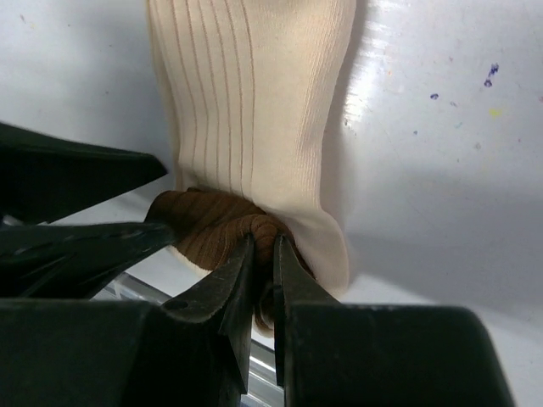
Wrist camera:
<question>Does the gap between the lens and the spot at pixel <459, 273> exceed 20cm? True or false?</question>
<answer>False</answer>
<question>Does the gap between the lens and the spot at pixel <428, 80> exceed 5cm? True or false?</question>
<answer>True</answer>
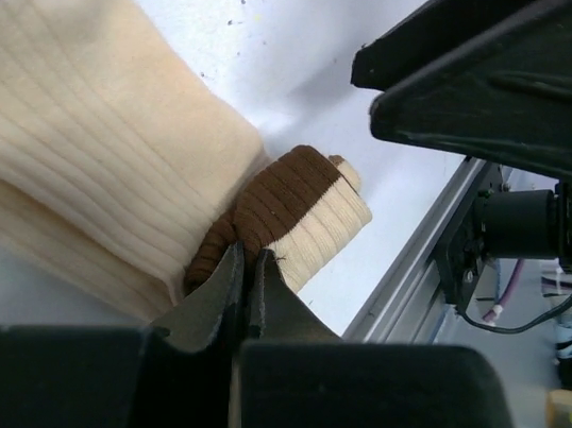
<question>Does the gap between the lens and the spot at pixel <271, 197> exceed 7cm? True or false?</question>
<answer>True</answer>
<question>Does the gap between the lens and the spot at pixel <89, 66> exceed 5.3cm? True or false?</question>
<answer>True</answer>
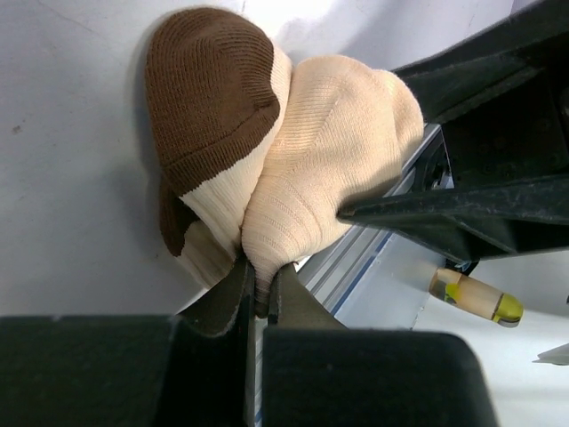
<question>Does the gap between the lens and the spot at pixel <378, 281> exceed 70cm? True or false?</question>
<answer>False</answer>
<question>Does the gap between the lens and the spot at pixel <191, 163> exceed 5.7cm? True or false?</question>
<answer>True</answer>
